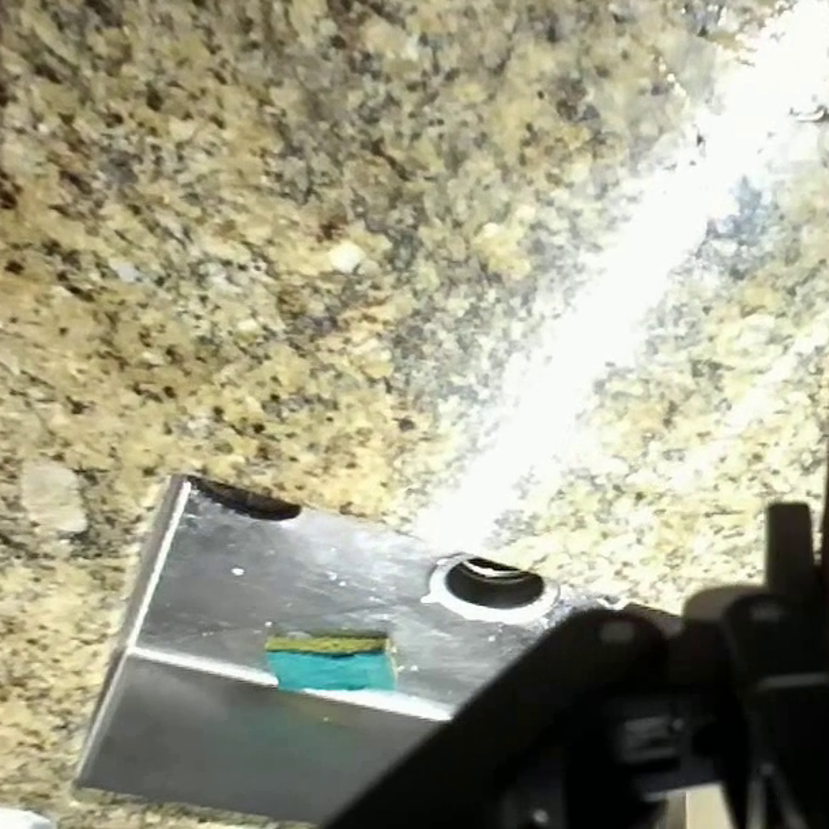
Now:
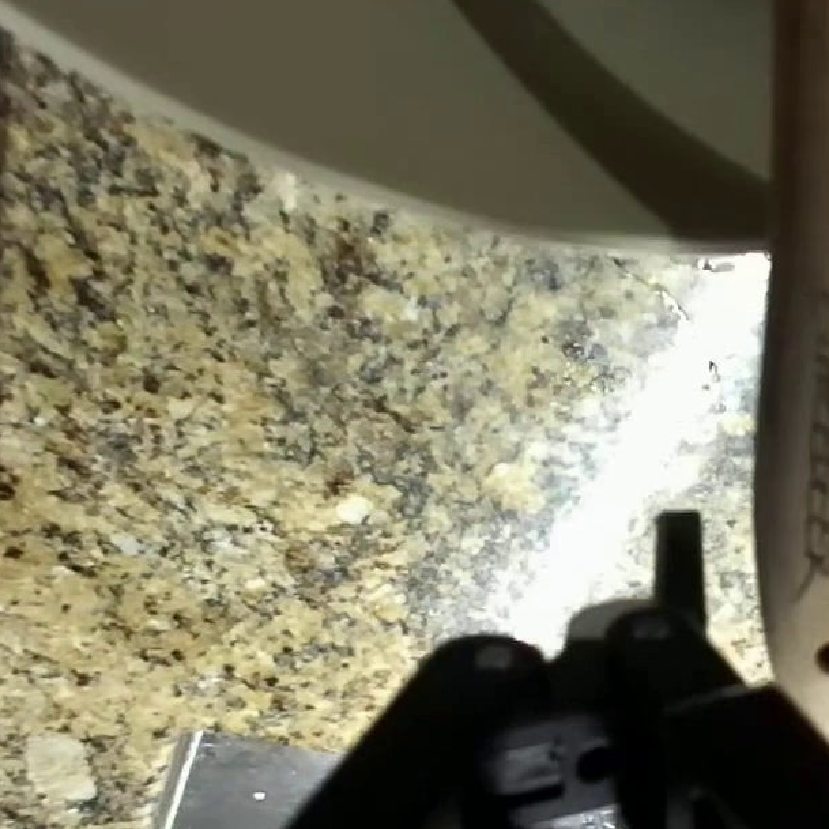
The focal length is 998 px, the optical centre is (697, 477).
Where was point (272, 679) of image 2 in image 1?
[259, 427]
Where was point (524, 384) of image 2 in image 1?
[518, 141]
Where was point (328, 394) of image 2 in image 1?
[327, 130]
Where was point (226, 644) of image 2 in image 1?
[216, 385]
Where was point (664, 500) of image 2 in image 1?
[644, 279]
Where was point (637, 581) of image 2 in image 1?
[612, 361]
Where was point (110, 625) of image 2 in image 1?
[106, 354]
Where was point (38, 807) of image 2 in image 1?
[31, 536]
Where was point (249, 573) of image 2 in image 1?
[242, 313]
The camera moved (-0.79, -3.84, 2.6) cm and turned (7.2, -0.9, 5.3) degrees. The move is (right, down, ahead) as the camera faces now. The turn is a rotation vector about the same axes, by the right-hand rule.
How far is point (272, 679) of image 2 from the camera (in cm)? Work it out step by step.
Same point in image 1: (259, 427)
Lens distortion: small
Corrected for the turn = (259, 427) rotated by (-7.2, 0.9, -5.3) degrees = (279, 592)
Parallax in y = 592 − 679 = -87 px
Pixels from centre = 592 − 477 = 115 px
Depth = (focal length × move down − pixels from centre × move ahead) ÷ parallax = (998 × (-3.84) − 115 × 2.6) ÷ (-87) = (-3832.32 − 299) ÷ (-87) = -4131.32 ÷ (-87) = 47.5 cm
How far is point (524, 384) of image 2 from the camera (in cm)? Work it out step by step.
Same point in image 1: (518, 141)
Lens distortion: small
Corrected for the turn = (518, 141) rotated by (-7.2, 0.9, -5.3) degrees = (516, 293)
Parallax in y = 293 − 384 = -91 px
Pixels from centre = 293 − 477 = -184 px
Depth = (focal length × move down − pixels from centre × move ahead) ÷ parallax = (998 × (-3.84) − (-184) × 2.6) ÷ (-91) = (-3832.32 − (-478.4)) ÷ (-91) = -3353.92 ÷ (-91) = 36.9 cm
